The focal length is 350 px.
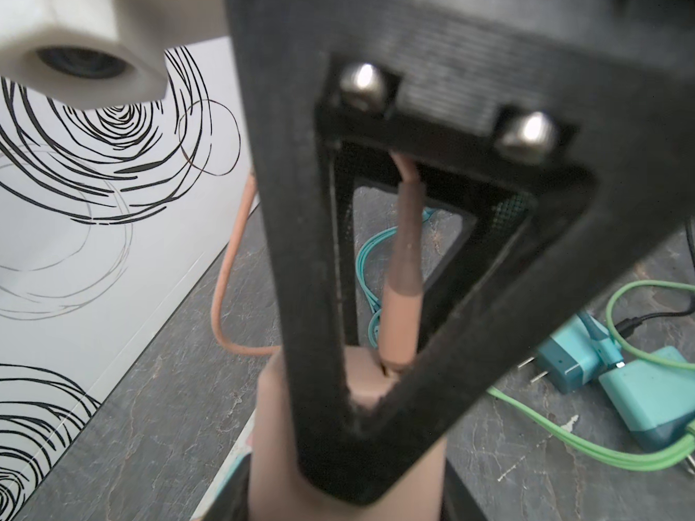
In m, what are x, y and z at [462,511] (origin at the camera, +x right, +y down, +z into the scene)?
(0.023, 0.047, 0.069)

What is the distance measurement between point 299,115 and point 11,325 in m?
0.572

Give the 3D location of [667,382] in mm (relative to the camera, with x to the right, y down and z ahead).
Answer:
(182, 65, 199)

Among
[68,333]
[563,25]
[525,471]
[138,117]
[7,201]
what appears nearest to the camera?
[563,25]

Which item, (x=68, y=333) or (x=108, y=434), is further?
(x=68, y=333)

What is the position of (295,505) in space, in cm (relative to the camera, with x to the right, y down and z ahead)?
(-1.0, 4.5, 6.7)

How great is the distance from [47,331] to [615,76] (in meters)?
0.607

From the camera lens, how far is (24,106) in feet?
1.400

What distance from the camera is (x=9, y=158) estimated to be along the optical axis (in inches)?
16.53

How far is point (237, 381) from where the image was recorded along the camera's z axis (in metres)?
0.386

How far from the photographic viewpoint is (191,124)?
23.12 inches

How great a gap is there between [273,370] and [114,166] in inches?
22.09

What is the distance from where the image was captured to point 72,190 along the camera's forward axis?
0.469 meters

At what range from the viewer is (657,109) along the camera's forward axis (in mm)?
41

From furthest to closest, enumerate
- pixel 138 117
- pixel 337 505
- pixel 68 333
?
pixel 138 117, pixel 68 333, pixel 337 505

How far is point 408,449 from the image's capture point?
0.060 metres

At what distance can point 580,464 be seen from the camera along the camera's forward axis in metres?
0.218

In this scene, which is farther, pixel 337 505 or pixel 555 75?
pixel 337 505

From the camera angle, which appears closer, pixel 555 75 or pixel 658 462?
pixel 555 75

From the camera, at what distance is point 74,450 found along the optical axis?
43.0cm

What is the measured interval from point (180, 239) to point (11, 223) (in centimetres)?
20.7

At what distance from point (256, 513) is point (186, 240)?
585mm

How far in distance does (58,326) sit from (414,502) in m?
0.569
